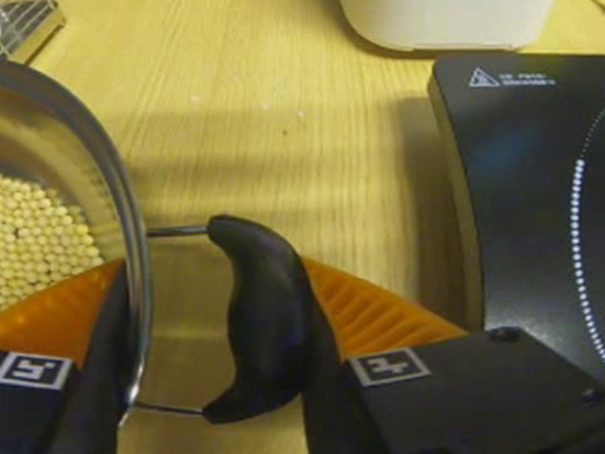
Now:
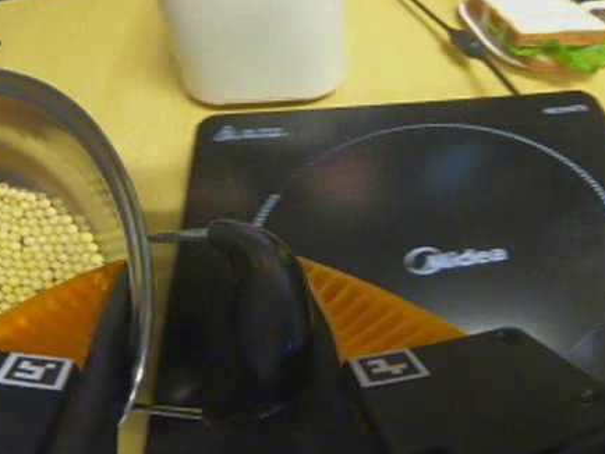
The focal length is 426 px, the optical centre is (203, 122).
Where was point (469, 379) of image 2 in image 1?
on the gripper
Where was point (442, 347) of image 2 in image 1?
on the gripper
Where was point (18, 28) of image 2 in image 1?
out of view
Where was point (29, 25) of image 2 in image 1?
out of view
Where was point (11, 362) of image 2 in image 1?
on the gripper
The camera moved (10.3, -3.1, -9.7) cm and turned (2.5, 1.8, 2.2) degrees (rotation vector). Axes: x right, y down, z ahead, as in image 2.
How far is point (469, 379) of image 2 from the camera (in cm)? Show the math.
In image 1: it moves with the camera, so can't triangulate
Depth ≈ 5.0 cm
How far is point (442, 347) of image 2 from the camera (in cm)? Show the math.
In image 1: it moves with the camera, so can't triangulate
Depth ≈ 6.6 cm
